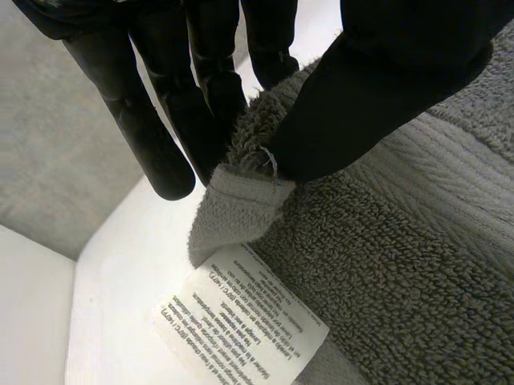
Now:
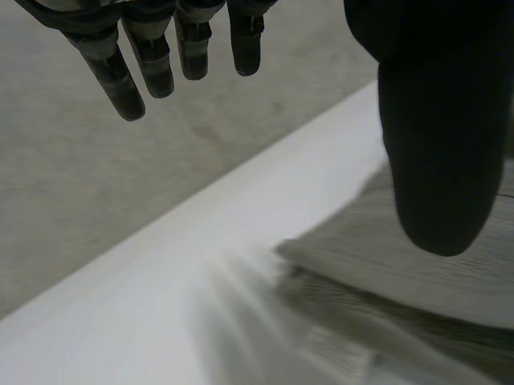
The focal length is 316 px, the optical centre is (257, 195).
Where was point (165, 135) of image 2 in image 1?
out of view
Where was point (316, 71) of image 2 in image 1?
out of view
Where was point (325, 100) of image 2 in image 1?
out of view
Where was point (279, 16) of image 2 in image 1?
out of view
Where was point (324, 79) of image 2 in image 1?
out of view
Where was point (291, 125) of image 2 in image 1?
out of view
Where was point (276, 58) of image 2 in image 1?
out of view
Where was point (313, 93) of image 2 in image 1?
out of view
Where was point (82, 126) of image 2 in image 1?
out of view
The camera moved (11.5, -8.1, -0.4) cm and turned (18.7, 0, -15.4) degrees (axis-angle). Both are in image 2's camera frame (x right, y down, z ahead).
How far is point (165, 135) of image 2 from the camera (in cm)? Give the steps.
Same point in image 1: out of view, so can't triangulate
Estimated depth ~ 63.7 cm
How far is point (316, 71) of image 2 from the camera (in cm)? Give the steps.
Same point in image 1: out of view, so can't triangulate
Estimated depth ~ 75.4 cm
